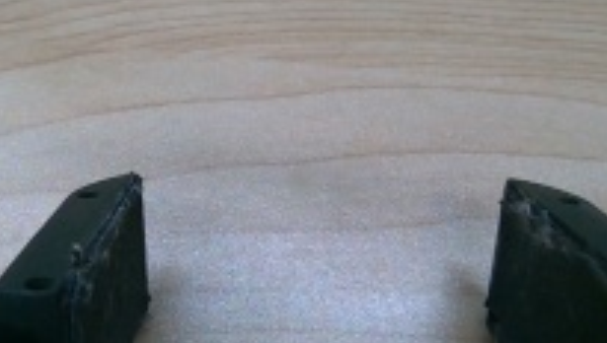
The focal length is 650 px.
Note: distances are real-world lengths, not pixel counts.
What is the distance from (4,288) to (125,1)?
3.62 inches

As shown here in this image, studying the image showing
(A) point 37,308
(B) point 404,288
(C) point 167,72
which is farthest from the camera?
(C) point 167,72

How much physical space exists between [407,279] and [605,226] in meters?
0.039

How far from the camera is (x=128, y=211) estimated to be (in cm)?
8.6

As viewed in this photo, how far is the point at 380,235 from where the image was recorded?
0.116 metres

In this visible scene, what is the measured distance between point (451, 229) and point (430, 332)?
20 mm

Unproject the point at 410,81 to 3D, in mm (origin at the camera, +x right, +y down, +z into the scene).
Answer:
(22, -18, 134)

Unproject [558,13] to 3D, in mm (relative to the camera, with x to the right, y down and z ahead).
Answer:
(56, -35, 147)

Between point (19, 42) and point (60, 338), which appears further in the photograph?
point (19, 42)

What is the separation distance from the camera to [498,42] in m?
0.141

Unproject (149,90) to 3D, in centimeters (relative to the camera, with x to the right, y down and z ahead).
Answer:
(-3.1, -1.6, 12.9)

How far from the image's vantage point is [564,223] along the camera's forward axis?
0.081 meters

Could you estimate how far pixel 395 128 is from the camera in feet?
0.420

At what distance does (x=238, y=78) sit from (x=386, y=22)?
35 millimetres

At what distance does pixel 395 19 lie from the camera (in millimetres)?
143

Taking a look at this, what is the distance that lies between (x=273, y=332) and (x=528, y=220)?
0.145ft

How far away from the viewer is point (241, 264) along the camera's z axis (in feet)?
0.364

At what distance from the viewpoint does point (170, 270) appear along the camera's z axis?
0.360ft

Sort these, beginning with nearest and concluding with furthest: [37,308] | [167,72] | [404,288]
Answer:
[37,308] → [404,288] → [167,72]

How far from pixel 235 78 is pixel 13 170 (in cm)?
4.7

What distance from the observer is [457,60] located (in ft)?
0.453

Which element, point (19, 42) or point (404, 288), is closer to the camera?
point (404, 288)

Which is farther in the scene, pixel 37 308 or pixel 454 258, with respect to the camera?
pixel 454 258
